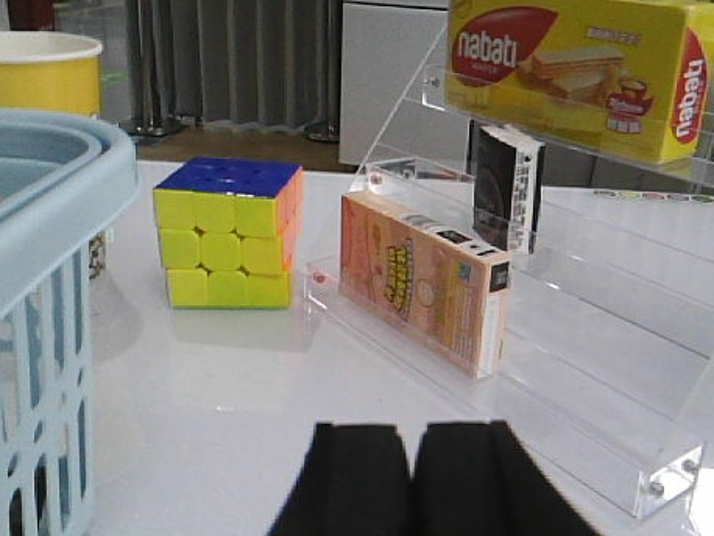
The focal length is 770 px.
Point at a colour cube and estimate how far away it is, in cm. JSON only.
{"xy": [226, 212], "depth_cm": 54.6}
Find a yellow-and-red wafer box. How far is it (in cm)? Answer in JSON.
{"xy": [605, 72], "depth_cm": 47.5}
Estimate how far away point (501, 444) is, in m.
0.106
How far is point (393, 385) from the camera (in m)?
0.493
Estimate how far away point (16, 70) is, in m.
0.510
